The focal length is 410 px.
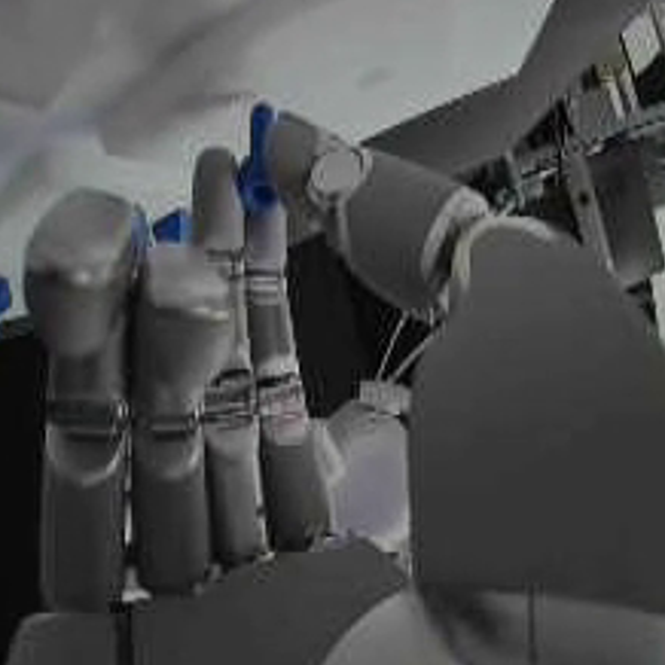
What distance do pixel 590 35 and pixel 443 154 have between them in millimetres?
219

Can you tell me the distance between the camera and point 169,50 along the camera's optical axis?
9.0 centimetres

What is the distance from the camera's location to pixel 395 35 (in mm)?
118

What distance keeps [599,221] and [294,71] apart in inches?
48.41

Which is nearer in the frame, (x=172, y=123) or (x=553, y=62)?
(x=172, y=123)

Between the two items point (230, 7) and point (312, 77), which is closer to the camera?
point (230, 7)

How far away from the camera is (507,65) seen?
193 mm

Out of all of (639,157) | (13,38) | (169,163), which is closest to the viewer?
(13,38)

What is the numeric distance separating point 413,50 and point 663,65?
1.421 metres

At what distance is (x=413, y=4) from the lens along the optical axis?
0.336 feet

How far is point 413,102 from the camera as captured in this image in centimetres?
20.2

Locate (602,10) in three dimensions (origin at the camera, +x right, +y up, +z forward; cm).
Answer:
(13.8, 13.1, 15.6)

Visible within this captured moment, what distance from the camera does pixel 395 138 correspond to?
0.903 feet

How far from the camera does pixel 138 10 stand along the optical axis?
7.1 cm

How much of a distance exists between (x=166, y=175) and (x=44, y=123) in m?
0.066

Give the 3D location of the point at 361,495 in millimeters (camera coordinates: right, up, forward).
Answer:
(19, -86, 261)

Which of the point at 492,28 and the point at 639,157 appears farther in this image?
the point at 639,157

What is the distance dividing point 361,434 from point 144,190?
18.7cm

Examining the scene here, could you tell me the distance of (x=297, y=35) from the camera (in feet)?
0.322

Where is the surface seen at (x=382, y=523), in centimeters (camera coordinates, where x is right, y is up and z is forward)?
(3.3, -10.1, 26.0)

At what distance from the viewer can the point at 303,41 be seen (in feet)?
0.334

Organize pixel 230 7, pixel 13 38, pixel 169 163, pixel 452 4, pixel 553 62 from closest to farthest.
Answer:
pixel 13 38 < pixel 230 7 < pixel 452 4 < pixel 169 163 < pixel 553 62

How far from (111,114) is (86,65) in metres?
0.023
